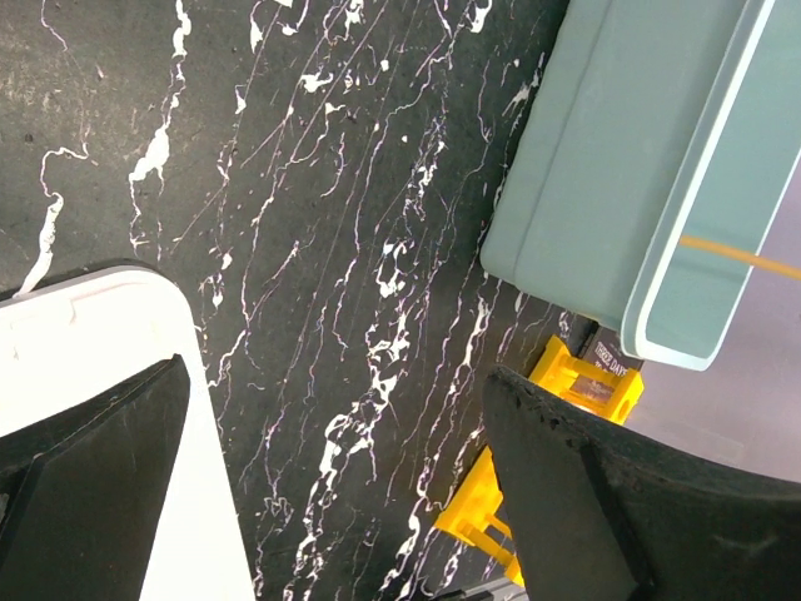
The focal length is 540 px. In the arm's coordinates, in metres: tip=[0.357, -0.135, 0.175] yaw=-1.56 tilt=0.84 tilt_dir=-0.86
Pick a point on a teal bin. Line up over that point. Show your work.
Teal bin: pixel (686, 84)
Spot straight below the gripper: (122, 249)
Gap right in the picture ~ 0.312 m
Gap up in the picture ~ 0.079 m
Picture right, in the arm's axes = (cos(yaw), sin(yaw)) = (cos(-1.56), sin(-1.56)) = (0.011, -1.000)
Picture up, in the arm's axes = (-sin(yaw), cos(yaw)) = (1.000, 0.011)
Move = gap right * picture right + gap up * picture up = 0.312 * (0.011, -1.000) + 0.079 * (1.000, 0.011) = (0.082, -0.311) m
Target = tip + move = (0.357, -0.135) + (0.082, -0.311) = (0.439, -0.446) m
Length of the move = sqrt(0.082**2 + (-0.311)**2) = 0.322 m
Lined up already (within 0.02 m)? 0.322 >= 0.02, so no
